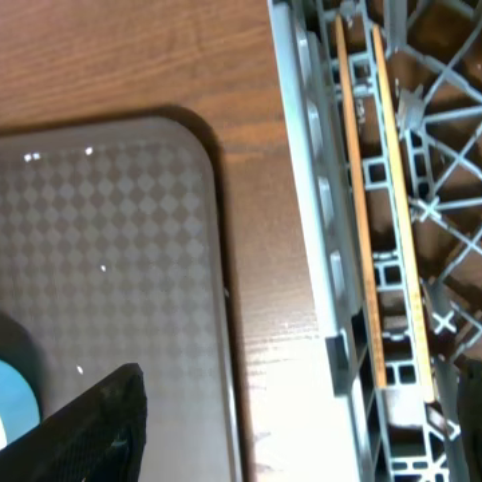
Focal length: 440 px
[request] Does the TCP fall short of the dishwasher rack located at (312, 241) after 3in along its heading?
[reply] Yes.
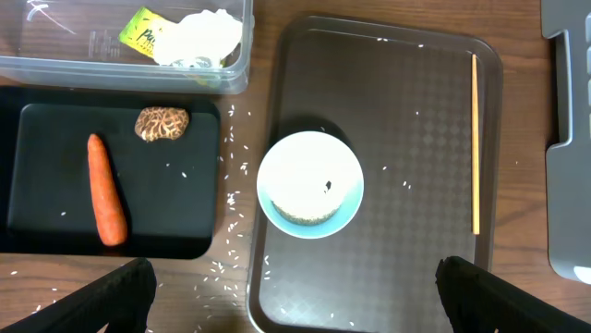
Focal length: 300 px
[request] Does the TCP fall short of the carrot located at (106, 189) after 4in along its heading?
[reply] Yes.
